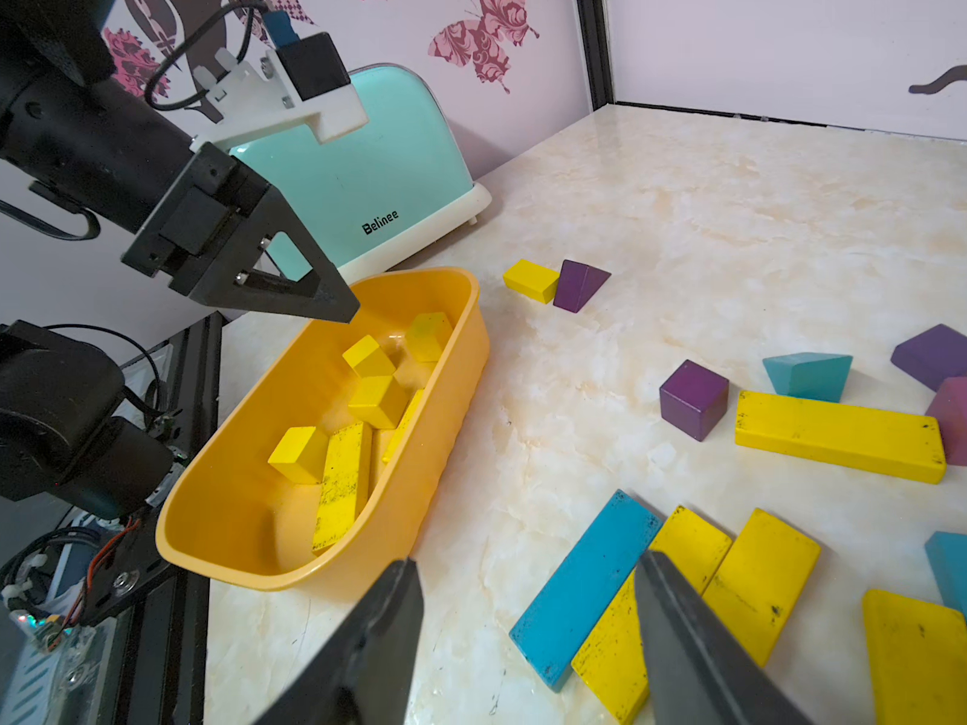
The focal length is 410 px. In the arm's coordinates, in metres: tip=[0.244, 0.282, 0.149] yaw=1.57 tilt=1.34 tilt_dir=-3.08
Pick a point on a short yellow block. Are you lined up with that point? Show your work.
Short yellow block: pixel (926, 683)
Where the gripper would land if lowered straight down: (604, 707)
Error right in the picture ≈ 0.119 m
Error up in the picture ≈ 0.001 m
Picture right, in the arm's axes = (cos(yaw), sin(yaw)) = (cos(1.57), sin(1.57)) = (0.001, 1.000)
Picture up, in the arm's axes = (-sin(yaw), cos(yaw)) = (-1.000, 0.001)
Move = error right × picture right + error up × picture up = 0.119 × (0.001, 1.000) + 0.001 × (-1.000, 0.001) = (-0.001, 0.119) m
Goal = tip + move = (0.244, 0.282) + (-0.001, 0.119) = (0.243, 0.401) m
Distance to move = √((-0.001)² + 0.119²) = 0.119 m
Lined up (within 0.02 m)? 0.119 ≥ 0.02, so no
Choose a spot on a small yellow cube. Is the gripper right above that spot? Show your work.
Small yellow cube: pixel (298, 457)
Where the gripper would land if lowered straight down: (604, 707)
Error right in the picture ≈ -0.201 m
Error up in the picture ≈ 0.137 m
Picture right, in the arm's axes = (cos(yaw), sin(yaw)) = (cos(1.57), sin(1.57)) = (0.001, 1.000)
Picture up, in the arm's axes = (-sin(yaw), cos(yaw)) = (-1.000, 0.001)
Move = error right × picture right + error up × picture up = -0.201 × (0.001, 1.000) + 0.137 × (-1.000, 0.001) = (-0.137, -0.201) m
Goal = tip + move = (0.244, 0.282) + (-0.137, -0.201) = (0.107, 0.081) m
Distance to move = √((-0.137)² + (-0.201)²) = 0.243 m
Lined up (within 0.02 m)? 0.243 ≥ 0.02, so no
